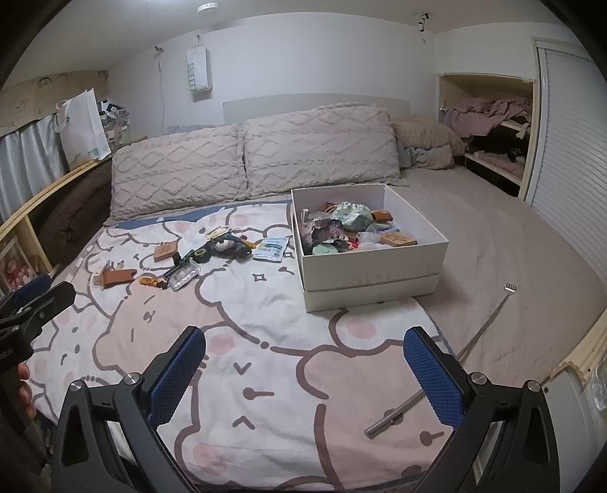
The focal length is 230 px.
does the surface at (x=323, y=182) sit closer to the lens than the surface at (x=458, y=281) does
No.
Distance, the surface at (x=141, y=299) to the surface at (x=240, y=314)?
259 mm.
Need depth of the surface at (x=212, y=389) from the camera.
278 mm.
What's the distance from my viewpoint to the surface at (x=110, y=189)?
762 mm.
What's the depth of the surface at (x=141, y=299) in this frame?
432 mm.
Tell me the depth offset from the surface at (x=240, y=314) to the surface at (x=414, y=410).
-171 mm.
